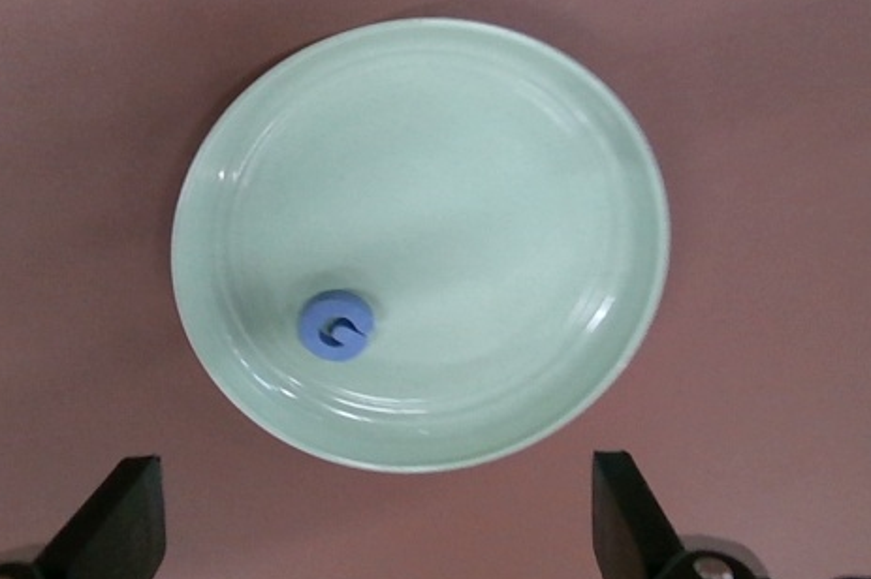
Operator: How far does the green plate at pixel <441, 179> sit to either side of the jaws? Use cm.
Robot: 1.9 cm right, roughly.
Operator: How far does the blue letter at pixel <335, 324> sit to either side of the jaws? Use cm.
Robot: 2.6 cm left, roughly.
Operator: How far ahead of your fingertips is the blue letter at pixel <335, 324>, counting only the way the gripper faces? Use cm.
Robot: Close to 15.1 cm.
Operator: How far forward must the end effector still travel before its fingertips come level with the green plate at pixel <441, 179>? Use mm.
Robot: 143 mm along the approach axis.
